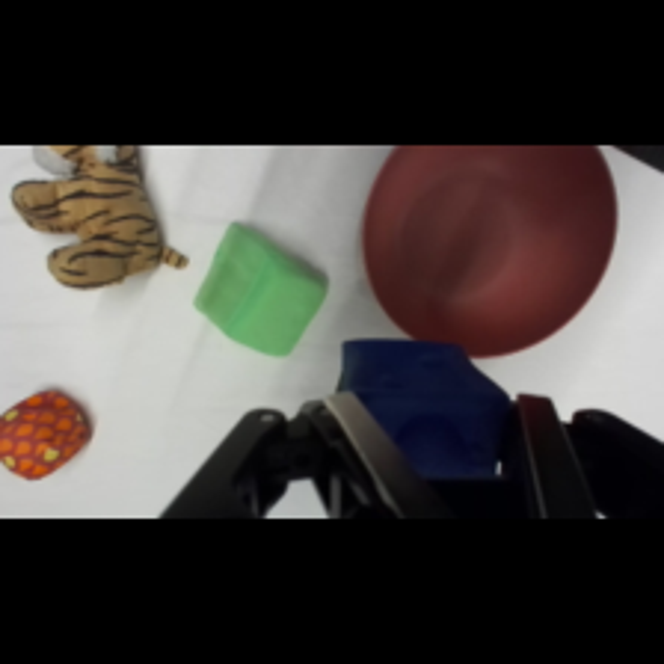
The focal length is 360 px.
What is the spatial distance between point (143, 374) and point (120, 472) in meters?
0.107

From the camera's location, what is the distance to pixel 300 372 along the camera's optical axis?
0.331 meters

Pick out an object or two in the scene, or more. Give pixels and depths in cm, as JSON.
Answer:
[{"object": "red-orange ball", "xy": [42, 434], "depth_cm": 29.5}, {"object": "pink bowl", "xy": [493, 244], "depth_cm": 30.1}, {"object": "blue cube", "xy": [416, 395], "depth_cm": 12.0}, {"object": "light-green cube", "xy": [262, 289], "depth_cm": 26.8}, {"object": "striped toy tiger", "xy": [93, 211], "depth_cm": 24.9}]

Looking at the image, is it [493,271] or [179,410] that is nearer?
[493,271]

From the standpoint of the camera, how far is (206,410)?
1.114 ft

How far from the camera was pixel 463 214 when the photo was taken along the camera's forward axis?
0.296 m

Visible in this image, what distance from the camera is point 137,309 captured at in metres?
0.319

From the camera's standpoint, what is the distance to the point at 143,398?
0.337m

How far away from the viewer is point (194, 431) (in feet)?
1.129

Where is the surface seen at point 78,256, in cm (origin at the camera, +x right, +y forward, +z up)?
(-16.9, 23.8, 5.3)

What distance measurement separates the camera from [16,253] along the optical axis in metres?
0.308

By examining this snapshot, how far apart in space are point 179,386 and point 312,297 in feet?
0.507

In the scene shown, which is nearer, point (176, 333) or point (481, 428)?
point (481, 428)

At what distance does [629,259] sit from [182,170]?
38.4cm

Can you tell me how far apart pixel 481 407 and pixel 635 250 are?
0.975ft

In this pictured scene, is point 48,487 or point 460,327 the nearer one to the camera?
point 460,327

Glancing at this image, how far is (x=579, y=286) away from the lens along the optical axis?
26.8 centimetres

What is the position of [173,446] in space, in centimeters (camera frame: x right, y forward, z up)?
(-15.5, 34.7, -10.6)
